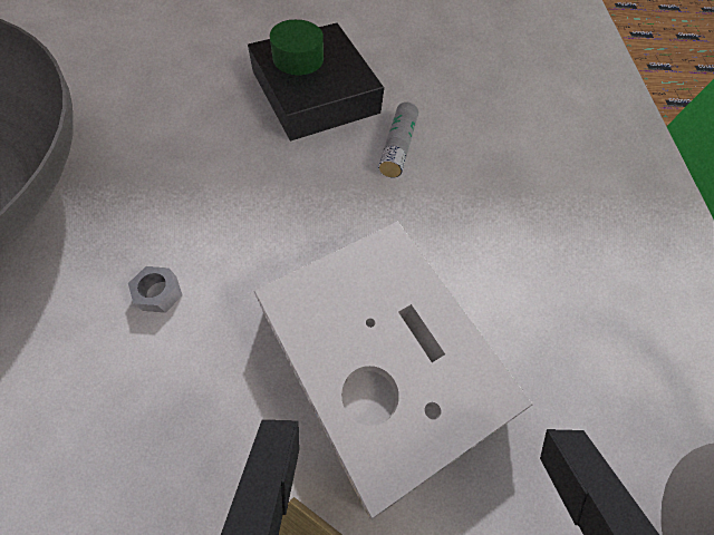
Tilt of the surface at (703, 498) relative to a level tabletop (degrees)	90
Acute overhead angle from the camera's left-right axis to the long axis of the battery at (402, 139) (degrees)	75
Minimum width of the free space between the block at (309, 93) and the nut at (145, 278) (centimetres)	11
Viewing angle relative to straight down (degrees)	27
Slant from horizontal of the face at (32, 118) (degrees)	36
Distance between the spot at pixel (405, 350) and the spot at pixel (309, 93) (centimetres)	16
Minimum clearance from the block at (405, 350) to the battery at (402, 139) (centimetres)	5
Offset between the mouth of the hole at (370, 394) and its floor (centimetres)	1
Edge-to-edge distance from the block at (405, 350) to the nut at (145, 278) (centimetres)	4
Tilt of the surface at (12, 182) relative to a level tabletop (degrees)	0
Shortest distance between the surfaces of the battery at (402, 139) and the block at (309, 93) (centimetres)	1
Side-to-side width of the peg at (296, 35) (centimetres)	3
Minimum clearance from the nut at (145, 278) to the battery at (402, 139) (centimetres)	12
